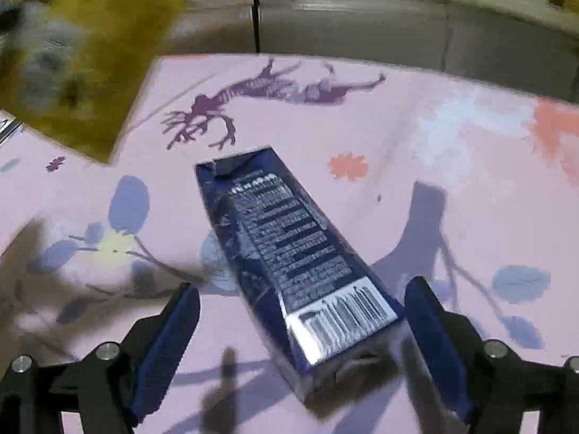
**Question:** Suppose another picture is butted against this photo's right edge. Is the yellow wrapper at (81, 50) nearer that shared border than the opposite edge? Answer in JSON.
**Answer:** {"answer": "no"}

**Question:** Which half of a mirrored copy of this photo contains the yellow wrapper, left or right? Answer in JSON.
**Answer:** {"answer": "right"}

